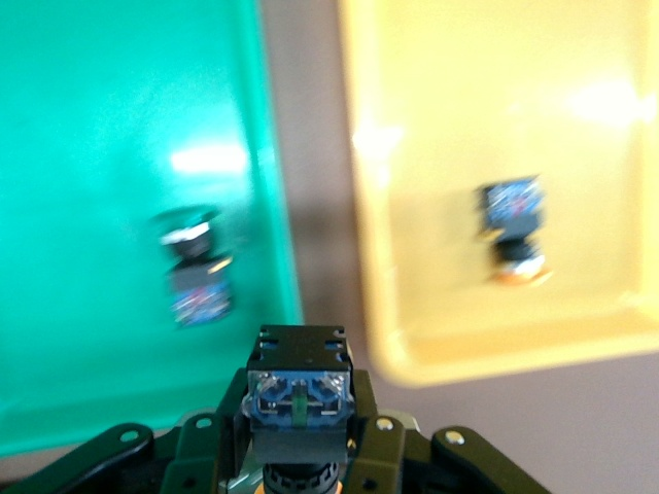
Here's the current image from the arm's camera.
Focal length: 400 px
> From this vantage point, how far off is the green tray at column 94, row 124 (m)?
Around 0.272 meters.
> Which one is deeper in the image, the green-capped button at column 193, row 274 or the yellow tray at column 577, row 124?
It would be the yellow tray.
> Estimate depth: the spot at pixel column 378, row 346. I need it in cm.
Close to 29.4 centimeters.
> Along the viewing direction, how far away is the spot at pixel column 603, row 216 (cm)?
Depth: 32.1 centimeters.
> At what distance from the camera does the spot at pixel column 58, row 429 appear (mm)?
About 286 millimeters.
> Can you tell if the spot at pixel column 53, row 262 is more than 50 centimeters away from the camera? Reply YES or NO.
NO
